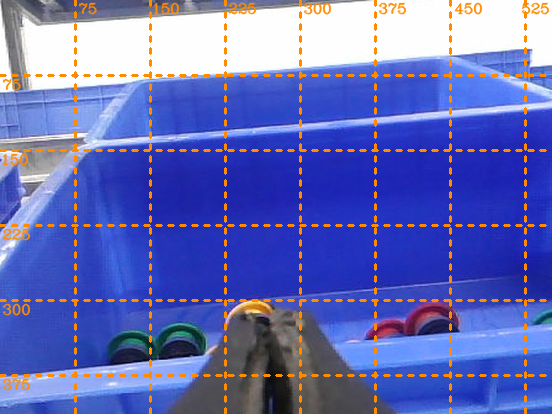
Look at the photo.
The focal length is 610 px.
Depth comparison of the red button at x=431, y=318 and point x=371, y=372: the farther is the red button at x=431, y=318.
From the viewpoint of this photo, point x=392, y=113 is 786mm away.
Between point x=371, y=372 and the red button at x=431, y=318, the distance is 221mm.
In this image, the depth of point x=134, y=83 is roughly 770mm.
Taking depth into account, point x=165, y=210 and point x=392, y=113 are 388mm apart.
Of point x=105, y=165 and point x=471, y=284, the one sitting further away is point x=471, y=284.
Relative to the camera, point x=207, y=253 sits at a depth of 528mm.
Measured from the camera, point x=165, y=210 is 509mm away.
